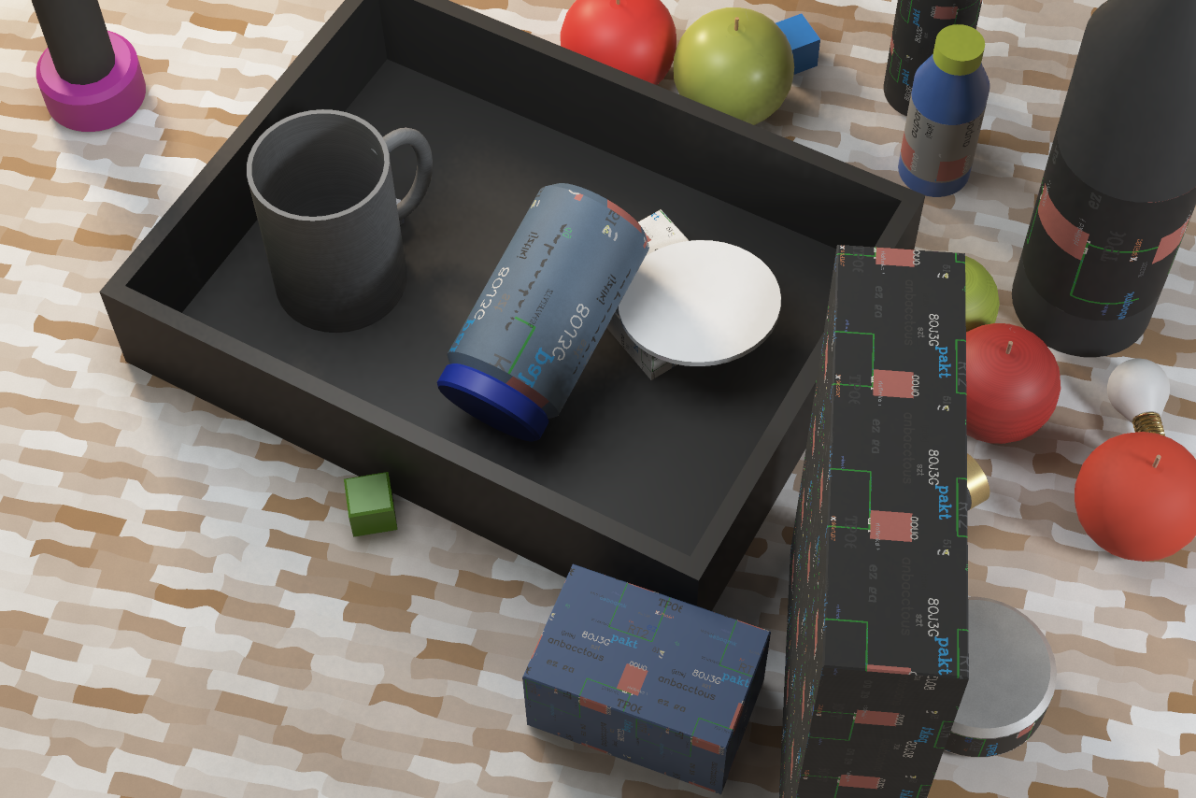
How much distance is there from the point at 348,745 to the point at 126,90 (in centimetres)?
48.9

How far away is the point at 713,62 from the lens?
1279mm

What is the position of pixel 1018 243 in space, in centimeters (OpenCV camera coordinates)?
(27.1, -10.1, 128.1)

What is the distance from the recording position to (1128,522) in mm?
1109

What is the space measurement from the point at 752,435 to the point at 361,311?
255 millimetres

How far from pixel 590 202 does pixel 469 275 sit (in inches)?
5.30

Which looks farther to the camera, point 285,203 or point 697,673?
point 285,203

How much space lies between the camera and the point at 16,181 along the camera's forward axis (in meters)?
1.32

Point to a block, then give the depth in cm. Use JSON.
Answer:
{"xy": [370, 504], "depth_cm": 115.1}

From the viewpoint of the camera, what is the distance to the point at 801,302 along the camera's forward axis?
4.114 feet

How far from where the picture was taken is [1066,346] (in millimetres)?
1228

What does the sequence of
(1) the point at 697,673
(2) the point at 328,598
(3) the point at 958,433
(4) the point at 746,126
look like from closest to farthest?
(3) the point at 958,433 → (1) the point at 697,673 → (2) the point at 328,598 → (4) the point at 746,126

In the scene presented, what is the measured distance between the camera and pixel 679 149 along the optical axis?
127.8cm

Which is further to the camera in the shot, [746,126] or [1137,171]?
[746,126]

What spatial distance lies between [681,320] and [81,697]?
412 mm

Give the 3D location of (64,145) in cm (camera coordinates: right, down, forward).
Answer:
(-35.9, -17.1, 133.3)

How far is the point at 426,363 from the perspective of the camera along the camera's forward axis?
1232 mm

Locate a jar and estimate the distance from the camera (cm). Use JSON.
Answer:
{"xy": [544, 310], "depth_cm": 114.9}

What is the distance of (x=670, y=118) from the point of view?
4.128ft
